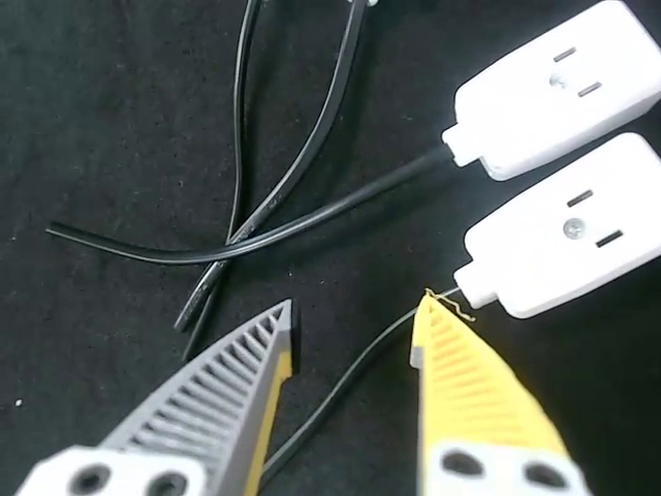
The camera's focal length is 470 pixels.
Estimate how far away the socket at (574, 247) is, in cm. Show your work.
Physical size ≈ 3.0 cm
Endpoints: (537, 184), (598, 286)
Apparent size = sqrt((598 - 537)^2 + (286 - 184)^2) = 119 px
Depth = focal length * physical size / apparent size = 470 * 3.0 / 119 = 11.8 cm
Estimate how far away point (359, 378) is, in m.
0.147
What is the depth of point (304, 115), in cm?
16.7
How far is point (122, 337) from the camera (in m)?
0.172
